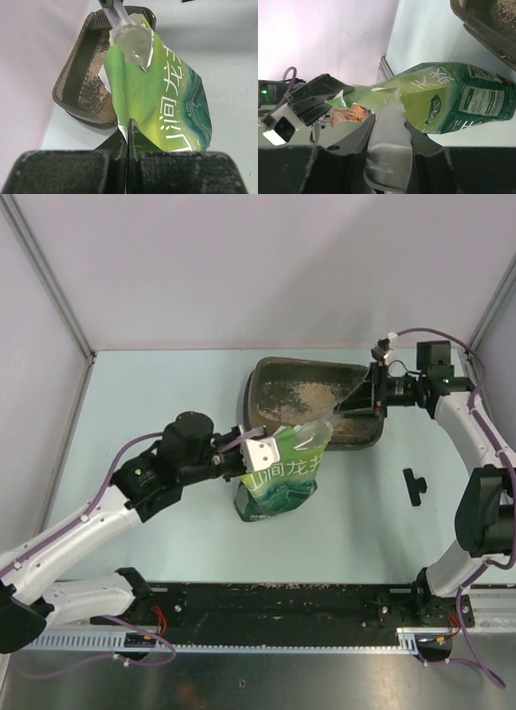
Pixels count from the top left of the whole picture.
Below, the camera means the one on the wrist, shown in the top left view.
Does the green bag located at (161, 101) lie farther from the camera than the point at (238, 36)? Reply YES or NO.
NO

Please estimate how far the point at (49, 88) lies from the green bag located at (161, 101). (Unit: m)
0.560

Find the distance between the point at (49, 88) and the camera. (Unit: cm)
61.5

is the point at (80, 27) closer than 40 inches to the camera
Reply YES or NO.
YES

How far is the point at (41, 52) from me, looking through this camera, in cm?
56.7

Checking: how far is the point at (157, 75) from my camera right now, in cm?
18.3

